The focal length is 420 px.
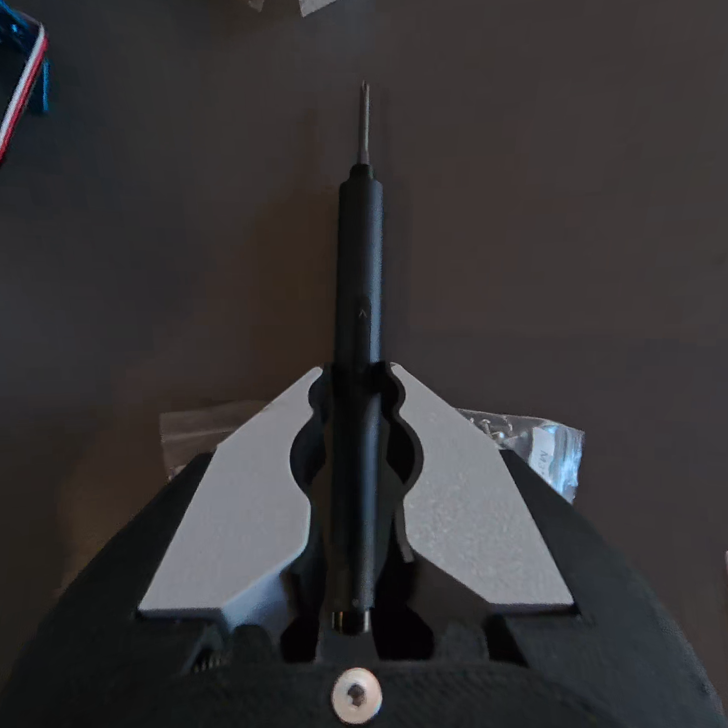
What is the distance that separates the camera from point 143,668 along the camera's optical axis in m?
0.052

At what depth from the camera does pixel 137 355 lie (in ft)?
0.514

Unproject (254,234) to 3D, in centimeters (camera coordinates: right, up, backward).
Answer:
(-4.1, 4.7, -16.3)

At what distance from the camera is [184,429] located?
0.152m

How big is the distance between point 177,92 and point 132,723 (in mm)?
195

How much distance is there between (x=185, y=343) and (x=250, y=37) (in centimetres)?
11.9

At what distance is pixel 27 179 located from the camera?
0.165 m

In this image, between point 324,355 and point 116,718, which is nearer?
point 116,718

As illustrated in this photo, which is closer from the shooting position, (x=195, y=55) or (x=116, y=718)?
(x=116, y=718)

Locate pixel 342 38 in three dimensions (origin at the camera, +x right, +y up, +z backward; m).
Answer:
(-0.008, 0.123, -0.173)

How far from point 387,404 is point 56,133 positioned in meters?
0.162

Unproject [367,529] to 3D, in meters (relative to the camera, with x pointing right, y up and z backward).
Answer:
(0.001, -0.056, -0.134)

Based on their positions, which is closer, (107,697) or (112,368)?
(107,697)

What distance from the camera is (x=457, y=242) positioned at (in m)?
0.164

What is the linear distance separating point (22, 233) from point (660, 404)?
0.248 m

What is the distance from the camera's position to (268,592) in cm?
6.3

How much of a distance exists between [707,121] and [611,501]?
0.150 meters

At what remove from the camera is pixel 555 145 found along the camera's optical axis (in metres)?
0.169

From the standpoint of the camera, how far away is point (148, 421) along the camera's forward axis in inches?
6.05

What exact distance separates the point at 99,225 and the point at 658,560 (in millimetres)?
244

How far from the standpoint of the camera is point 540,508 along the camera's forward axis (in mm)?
78
